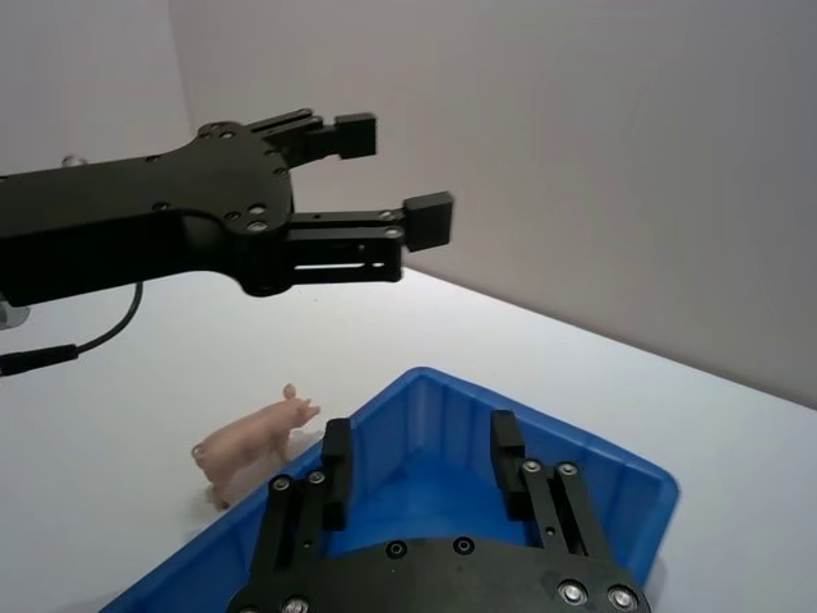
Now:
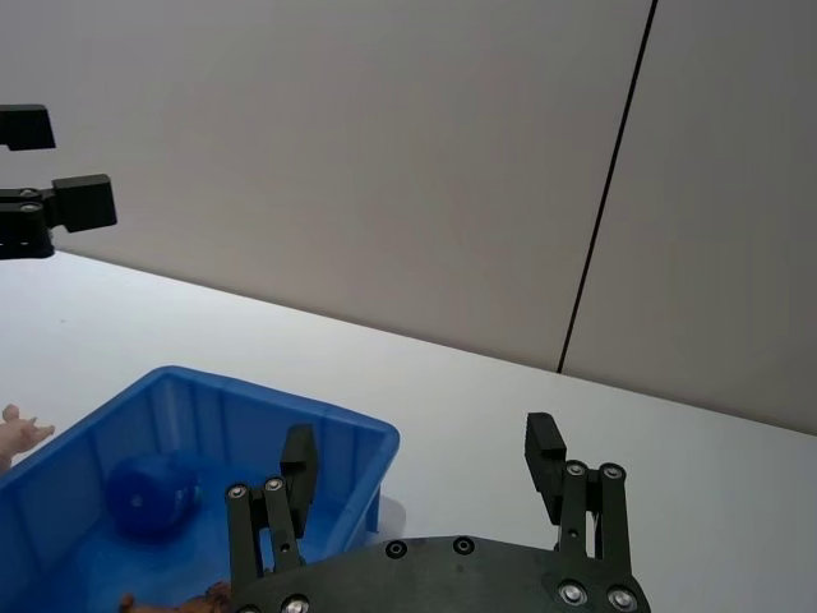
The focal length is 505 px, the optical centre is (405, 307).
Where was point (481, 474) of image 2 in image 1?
[759, 541]
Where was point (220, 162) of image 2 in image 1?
[462, 158]
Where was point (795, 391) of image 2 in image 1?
out of view
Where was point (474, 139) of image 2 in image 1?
[776, 133]
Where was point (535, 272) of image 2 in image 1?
out of view
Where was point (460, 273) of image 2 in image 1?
[729, 291]
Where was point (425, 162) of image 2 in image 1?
[702, 160]
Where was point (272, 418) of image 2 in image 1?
[526, 437]
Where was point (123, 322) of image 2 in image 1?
[363, 309]
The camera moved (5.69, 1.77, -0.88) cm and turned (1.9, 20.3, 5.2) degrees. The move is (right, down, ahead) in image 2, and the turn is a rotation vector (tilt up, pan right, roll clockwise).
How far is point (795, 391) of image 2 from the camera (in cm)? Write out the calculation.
In image 1: out of view, so can't triangulate
Depth by eye ≈ 45.4 cm
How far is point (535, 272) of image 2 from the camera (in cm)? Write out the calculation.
In image 1: out of view, so can't triangulate
Depth by eye ≈ 49.4 cm
